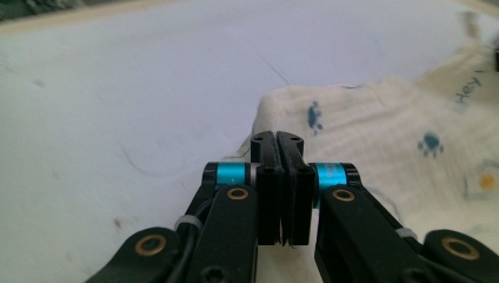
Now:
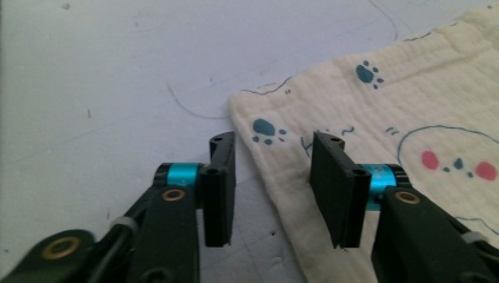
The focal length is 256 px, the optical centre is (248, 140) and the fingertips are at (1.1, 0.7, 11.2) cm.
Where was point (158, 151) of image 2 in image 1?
[113, 203]
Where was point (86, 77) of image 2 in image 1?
[54, 143]
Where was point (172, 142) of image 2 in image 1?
[125, 195]
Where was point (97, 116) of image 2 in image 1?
[62, 176]
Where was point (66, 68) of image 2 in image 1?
[36, 136]
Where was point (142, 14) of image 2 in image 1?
[104, 89]
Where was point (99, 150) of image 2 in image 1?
[63, 205]
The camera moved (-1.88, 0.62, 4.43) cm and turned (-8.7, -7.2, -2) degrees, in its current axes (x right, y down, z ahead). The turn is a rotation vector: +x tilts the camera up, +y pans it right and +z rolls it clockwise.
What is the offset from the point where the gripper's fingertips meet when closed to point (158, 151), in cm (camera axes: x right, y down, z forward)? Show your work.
Same point in image 1: (113, 203)
Lens distortion: small
Without the rotation = (113, 203) rotated by (8.7, 7.2, 2) degrees = (153, 157)
Disparity in y = 157 - 151 = 6 px, too small to triangulate
Estimated depth ≈ 11.8 cm
Right of the camera = (x - centre x) * depth / focal length = (158 - 248) * 11.8 / 256 = -4.1 cm
Down from the camera = (y - centre y) * depth / focal length = (151 - 140) * 11.8 / 256 = 0.5 cm
From the fingertips = (right, down, depth) - fingertips = (-4.1, 0.5, 11.8) - (1.1, 0.7, 11.2) = (-5.2, -0.2, 0.6) cm
Between the fingers? no
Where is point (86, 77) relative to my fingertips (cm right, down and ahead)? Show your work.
Same point in image 1: (54, 143)
Lens distortion: small, but the parallax is too slight for a reliable depth
Estimated depth ≈ 14.3 cm
Right of the camera ≈ -9.2 cm
Down from the camera ≈ -3.6 cm
From the fingertips = (right, down, depth) - fingertips = (-9.2, -3.6, 14.3) - (1.1, 0.7, 11.2) = (-10.3, -4.3, 3.1) cm
Between the fingers? no
